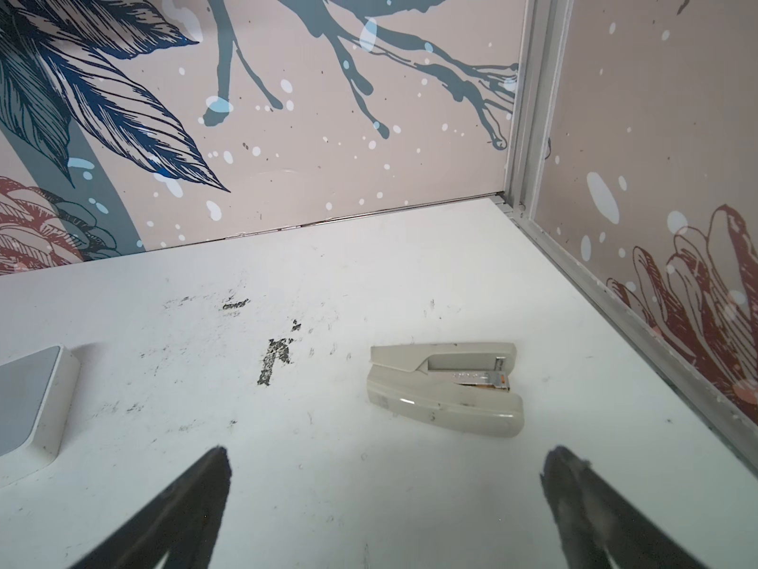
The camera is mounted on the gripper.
If the gripper were to line up with the beige stapler located at [442, 384], would it shift left or right? Answer: Right
the depth at the beige stapler located at [442, 384] (centimetres)? Answer: 20.5 centimetres
